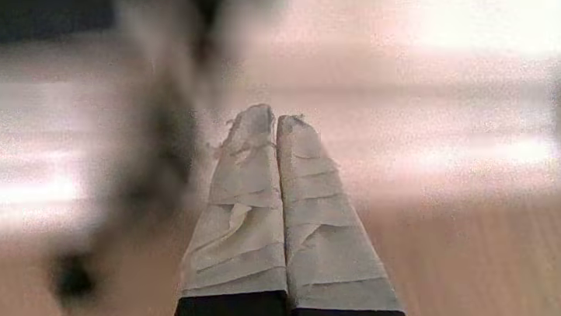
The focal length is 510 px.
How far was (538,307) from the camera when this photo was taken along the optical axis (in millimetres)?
650

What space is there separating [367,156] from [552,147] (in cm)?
23.0

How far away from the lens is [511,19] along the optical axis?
0.484m

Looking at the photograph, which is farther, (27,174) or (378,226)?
(378,226)

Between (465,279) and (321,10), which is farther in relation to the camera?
(465,279)

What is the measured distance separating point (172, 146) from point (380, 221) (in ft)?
0.864

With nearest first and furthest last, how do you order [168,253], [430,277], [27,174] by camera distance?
[27,174] < [168,253] < [430,277]

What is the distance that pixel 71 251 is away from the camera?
1.205 feet

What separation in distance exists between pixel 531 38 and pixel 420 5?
0.455ft

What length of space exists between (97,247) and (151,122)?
12.0cm

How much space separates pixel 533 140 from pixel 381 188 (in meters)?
0.195

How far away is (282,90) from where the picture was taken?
37.6 cm

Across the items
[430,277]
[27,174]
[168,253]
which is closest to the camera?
[27,174]

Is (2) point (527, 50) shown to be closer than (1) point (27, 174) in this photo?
No

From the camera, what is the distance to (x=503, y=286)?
2.039 ft

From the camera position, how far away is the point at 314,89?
0.390 m

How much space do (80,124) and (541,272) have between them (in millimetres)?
586

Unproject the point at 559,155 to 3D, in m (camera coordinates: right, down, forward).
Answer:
(0.275, -0.003, 0.533)

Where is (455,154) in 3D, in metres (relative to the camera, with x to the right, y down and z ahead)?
(0.156, -0.004, 0.474)

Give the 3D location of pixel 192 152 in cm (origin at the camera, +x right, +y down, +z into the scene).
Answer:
(-6.2, -0.4, 34.4)

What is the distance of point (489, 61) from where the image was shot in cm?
47.7

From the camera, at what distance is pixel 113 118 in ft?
1.021

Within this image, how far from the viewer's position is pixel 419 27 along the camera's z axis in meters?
0.432
